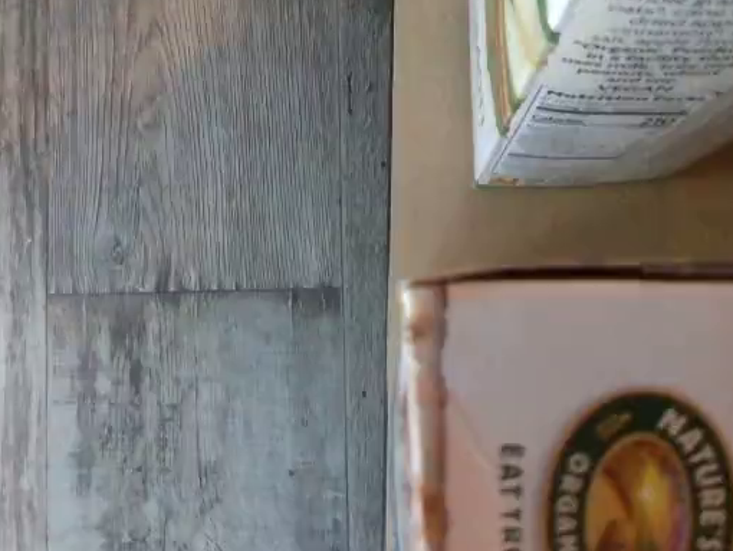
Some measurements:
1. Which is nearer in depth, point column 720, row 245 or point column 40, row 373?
point column 720, row 245
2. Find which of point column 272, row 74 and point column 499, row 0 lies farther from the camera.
point column 272, row 74
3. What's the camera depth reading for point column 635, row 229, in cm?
about 29.3 cm
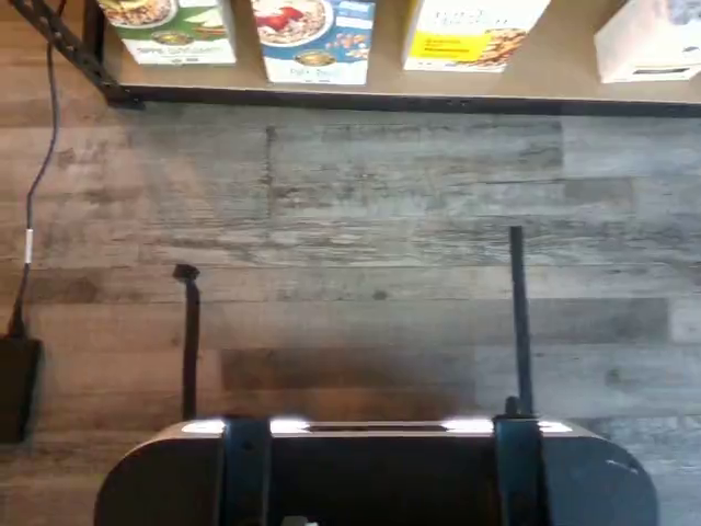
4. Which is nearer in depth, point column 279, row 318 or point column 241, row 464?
point column 241, row 464
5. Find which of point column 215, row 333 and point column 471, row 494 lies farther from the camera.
point column 215, row 333
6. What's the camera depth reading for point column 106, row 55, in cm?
about 85.9 cm
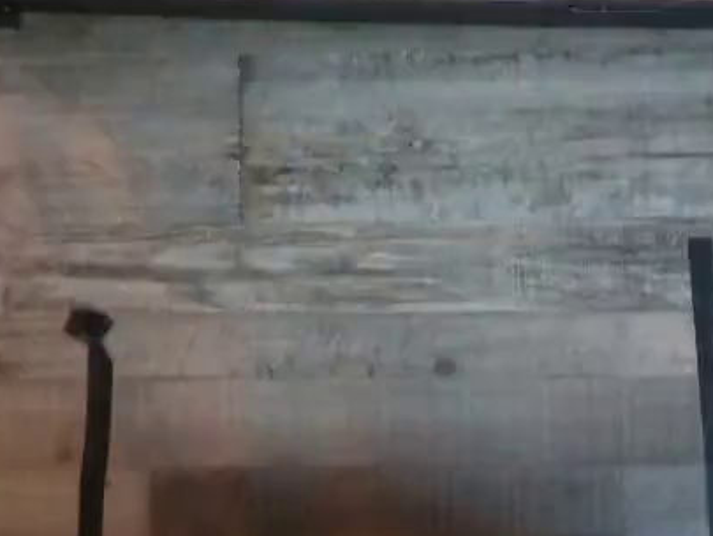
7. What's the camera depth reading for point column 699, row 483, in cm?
about 80.2 cm
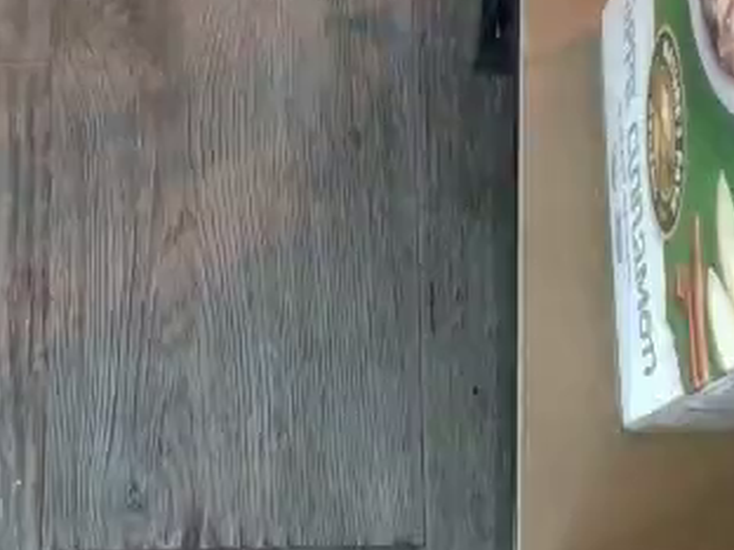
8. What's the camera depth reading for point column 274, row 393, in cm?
about 49.9 cm
